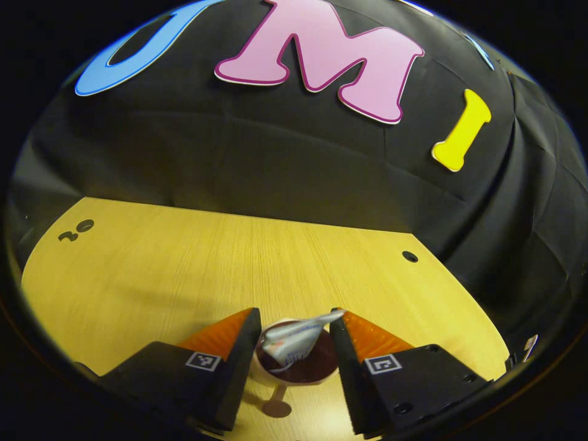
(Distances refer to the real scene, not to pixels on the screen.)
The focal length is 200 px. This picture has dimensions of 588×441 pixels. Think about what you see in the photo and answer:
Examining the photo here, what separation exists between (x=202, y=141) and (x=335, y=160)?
0.856ft

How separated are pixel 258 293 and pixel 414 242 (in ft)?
1.736

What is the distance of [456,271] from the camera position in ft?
1.802

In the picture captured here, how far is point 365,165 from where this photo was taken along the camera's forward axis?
387mm

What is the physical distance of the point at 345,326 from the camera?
0.107 meters

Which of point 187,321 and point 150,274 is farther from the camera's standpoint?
point 150,274

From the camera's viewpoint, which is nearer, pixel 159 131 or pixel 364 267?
pixel 159 131

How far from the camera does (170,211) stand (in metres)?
0.377

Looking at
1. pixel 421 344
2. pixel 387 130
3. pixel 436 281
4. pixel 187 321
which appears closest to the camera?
pixel 187 321

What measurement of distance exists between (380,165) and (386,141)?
0.065 meters

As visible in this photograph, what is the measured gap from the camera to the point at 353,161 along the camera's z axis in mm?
376

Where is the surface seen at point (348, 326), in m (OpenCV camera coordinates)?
(0.035, 0.078, 0.107)

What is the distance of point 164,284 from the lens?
8.88 inches

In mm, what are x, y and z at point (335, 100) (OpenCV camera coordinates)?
(71, -240, 277)

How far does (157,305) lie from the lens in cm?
19.2

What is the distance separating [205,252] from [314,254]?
0.209m

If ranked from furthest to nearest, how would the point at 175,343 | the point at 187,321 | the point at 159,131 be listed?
the point at 159,131 > the point at 187,321 > the point at 175,343

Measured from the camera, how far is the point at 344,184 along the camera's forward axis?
0.418m

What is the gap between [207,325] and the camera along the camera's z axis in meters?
0.197

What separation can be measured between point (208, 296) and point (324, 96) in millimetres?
402

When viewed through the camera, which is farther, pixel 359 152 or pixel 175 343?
pixel 359 152

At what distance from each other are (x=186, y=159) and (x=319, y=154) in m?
0.258

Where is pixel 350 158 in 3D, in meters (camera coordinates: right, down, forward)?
(0.115, -0.144, 0.372)
